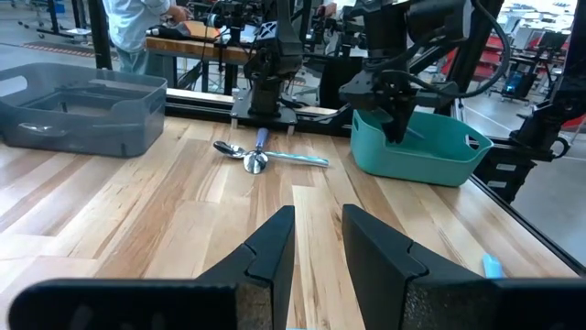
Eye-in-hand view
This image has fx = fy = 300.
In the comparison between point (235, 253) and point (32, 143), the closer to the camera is point (235, 253).
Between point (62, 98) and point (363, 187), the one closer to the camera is point (363, 187).
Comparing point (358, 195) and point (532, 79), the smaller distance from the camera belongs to point (358, 195).
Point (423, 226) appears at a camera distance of 36.7 centimeters.
